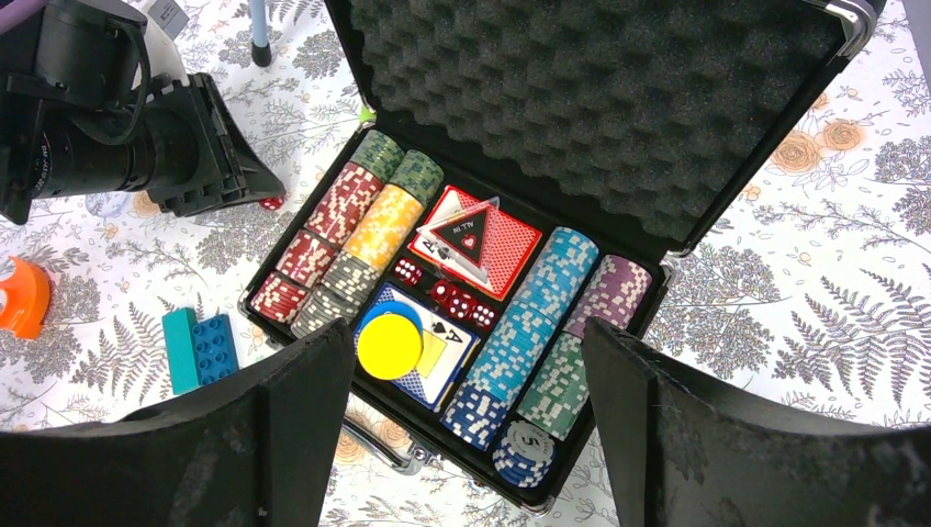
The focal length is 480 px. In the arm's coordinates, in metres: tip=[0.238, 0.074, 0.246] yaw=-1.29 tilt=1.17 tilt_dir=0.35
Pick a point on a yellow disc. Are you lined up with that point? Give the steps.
Yellow disc: at (389, 337)
Where the gripper would land if lowered vertically: (514, 373)
Gap right in the image ≈ -0.096 m
Gap up in the image ≈ 0.030 m
Image right, in the arm's axes = (cos(yaw), sin(yaw)) = (cos(-1.29), sin(-1.29)) = (0.277, -0.961)
Image up, in the arm's axes = (-sin(yaw), cos(yaw)) = (0.961, 0.277)
Move = gap right × image right + gap up × image up = -0.096 × (0.277, -0.961) + 0.030 × (0.961, 0.277) = (0.002, 0.101) m
Target = tip + move = (0.238, 0.074) + (0.002, 0.101) = (0.240, 0.175) m
Length of the move = √(0.002² + 0.101²) = 0.101 m
Lined up (within 0.02 m)? 0.101 ≥ 0.02, so no
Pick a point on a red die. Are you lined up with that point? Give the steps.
Red die: at (483, 313)
Where the gripper would land if lowered vertically: (514, 373)
Gap right in the image ≈ -0.024 m
Gap up in the image ≈ 0.048 m
Image right, in the arm's axes = (cos(yaw), sin(yaw)) = (cos(-1.29), sin(-1.29)) = (0.277, -0.961)
Image up, in the arm's axes = (-sin(yaw), cos(yaw)) = (0.961, 0.277)
Move = gap right × image right + gap up × image up = -0.024 × (0.277, -0.961) + 0.048 × (0.961, 0.277) = (0.039, 0.036) m
Target = tip + move = (0.238, 0.074) + (0.039, 0.036) = (0.277, 0.110) m
Length of the move = √(0.039² + 0.036²) = 0.053 m
Lined up (within 0.02 m)? 0.053 ≥ 0.02, so no
